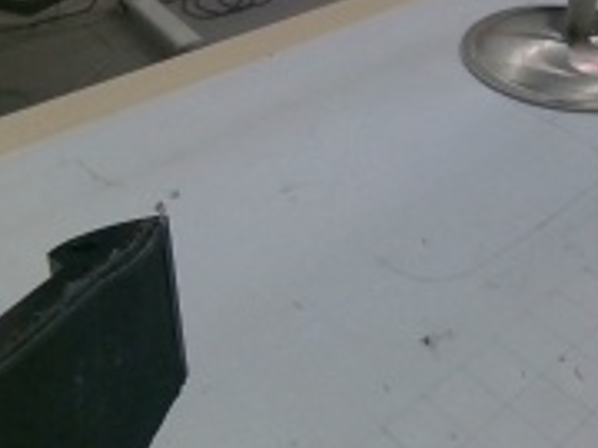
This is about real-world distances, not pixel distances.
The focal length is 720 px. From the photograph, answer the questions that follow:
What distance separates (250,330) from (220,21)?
187.9 cm

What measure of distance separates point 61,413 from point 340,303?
0.786 ft

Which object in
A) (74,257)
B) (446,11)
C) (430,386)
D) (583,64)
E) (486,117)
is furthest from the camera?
(446,11)

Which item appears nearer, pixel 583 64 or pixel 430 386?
pixel 430 386

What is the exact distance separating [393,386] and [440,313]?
41 millimetres

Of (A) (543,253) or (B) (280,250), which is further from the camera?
(B) (280,250)

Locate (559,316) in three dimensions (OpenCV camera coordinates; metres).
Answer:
(0.107, 0.039, 0.284)

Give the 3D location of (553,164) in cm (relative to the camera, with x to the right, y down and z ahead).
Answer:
(13.4, -3.2, 36.6)

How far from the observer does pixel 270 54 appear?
1.599ft

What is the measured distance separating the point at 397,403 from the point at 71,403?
206mm

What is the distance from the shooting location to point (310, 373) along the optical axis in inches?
11.00

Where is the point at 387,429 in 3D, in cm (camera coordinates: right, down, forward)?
(3.2, 7.3, 25.5)

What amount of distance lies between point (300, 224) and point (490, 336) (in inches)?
4.33

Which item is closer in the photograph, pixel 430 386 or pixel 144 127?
pixel 430 386

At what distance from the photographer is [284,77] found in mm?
461

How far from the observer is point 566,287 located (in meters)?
0.297

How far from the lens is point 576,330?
0.278m

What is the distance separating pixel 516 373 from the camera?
0.266m

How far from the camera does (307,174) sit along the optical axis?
37.9 centimetres

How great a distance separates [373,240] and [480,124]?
115 mm

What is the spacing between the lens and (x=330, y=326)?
0.970 ft

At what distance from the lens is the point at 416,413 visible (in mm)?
259

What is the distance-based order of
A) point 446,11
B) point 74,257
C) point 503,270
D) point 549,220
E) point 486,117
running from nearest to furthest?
1. point 74,257
2. point 503,270
3. point 549,220
4. point 486,117
5. point 446,11
